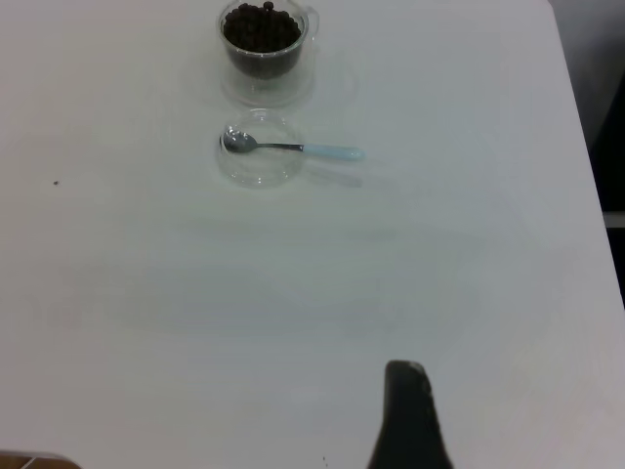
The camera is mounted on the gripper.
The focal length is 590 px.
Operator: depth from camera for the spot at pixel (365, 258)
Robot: 52.7 centimeters
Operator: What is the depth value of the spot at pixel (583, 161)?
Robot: 58.9 centimeters
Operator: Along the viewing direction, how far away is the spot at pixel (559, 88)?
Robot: 64.0 centimeters
